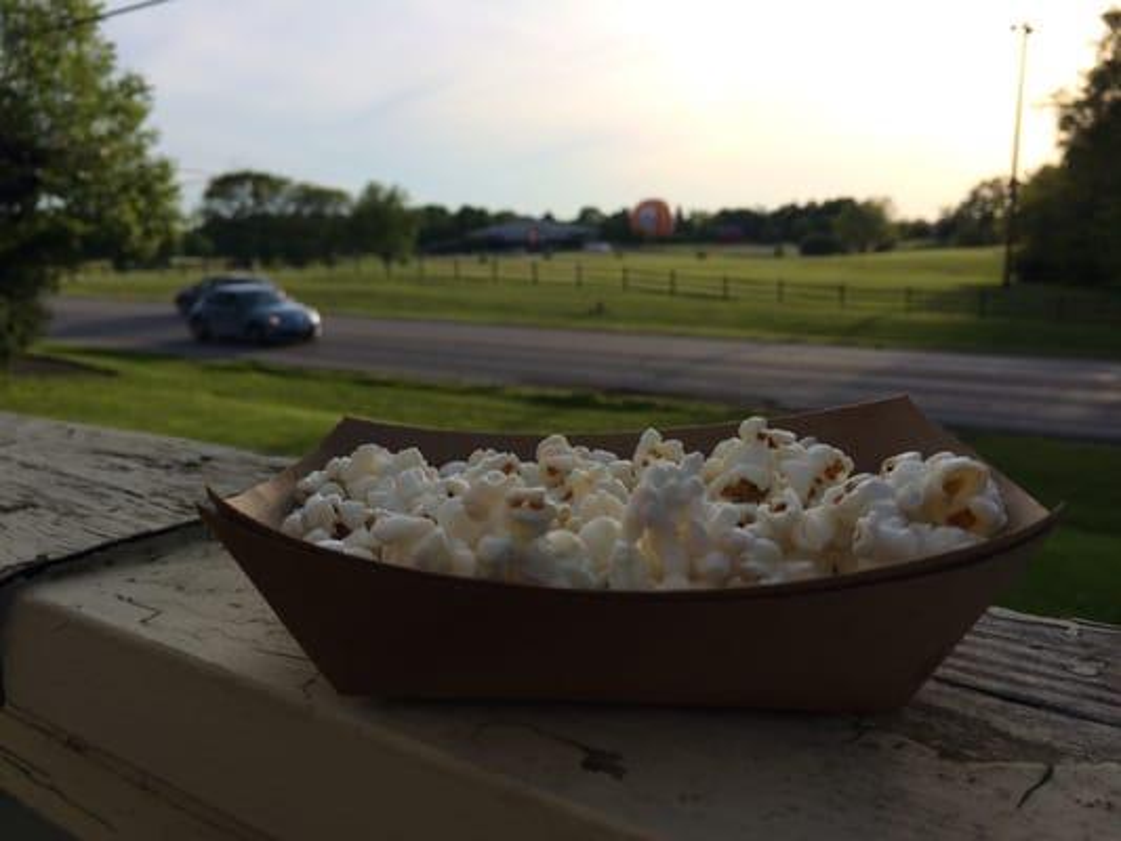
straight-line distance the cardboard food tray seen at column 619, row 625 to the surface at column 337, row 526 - 81 millimetres
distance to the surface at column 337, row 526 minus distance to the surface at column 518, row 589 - 58 millimetres
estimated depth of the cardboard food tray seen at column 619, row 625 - 296 millimetres
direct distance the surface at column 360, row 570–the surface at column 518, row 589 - 30 millimetres
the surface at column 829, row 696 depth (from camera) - 320 millimetres
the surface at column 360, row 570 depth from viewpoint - 298 millimetres
